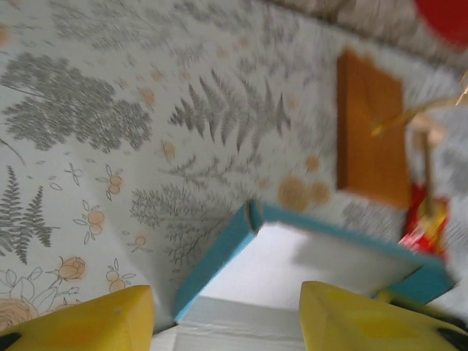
Measured along the approach axis, the fingertips are short of the brown-orange wooden block at pixel (371, 163) by 30.7 centimeters.
Measured along the approach axis, the fingertips are short of the paper box at pixel (237, 309) by 14.3 centimeters.
Aligning the claw with the paper box at pixel (237, 309) in the end effector's frame takes 1.3 centimeters to the right and 16.3 centimeters down.
To line up with the brown-orange wooden block at pixel (371, 163), the gripper must shift right.
